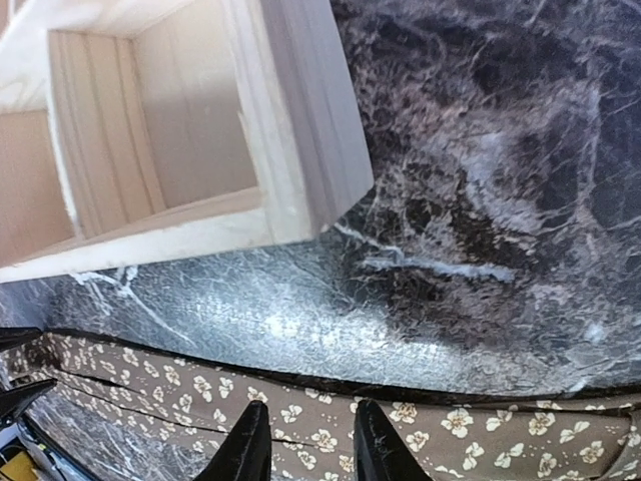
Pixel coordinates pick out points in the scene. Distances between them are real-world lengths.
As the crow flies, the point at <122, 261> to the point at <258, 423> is 5.3 centimetres.
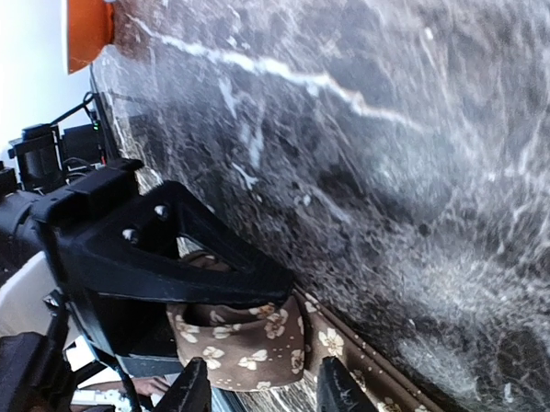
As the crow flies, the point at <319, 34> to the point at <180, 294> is 9.5 centimetres.
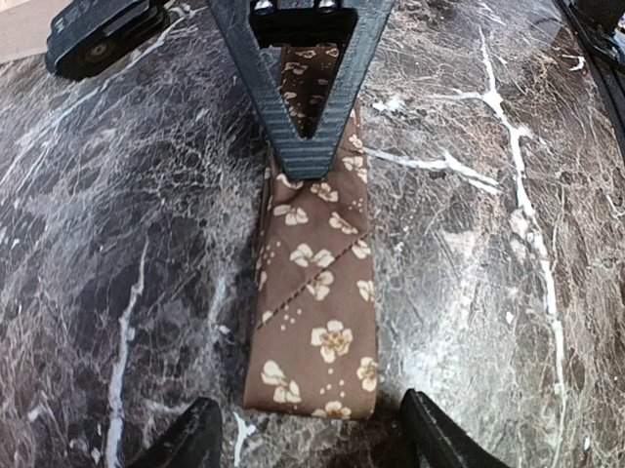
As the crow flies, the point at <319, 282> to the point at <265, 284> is 1.6 centimetres.
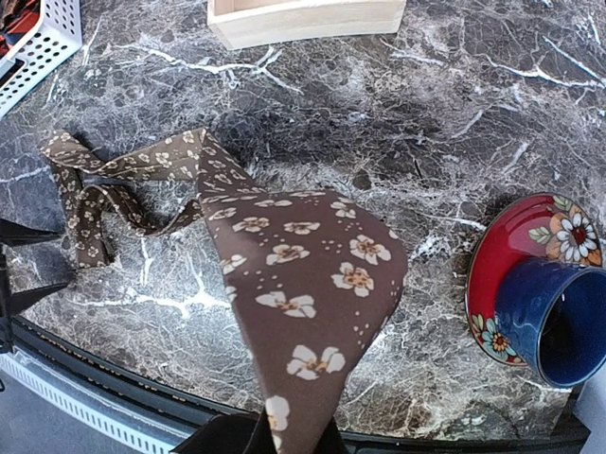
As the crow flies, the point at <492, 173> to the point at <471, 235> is 5.8 centimetres.
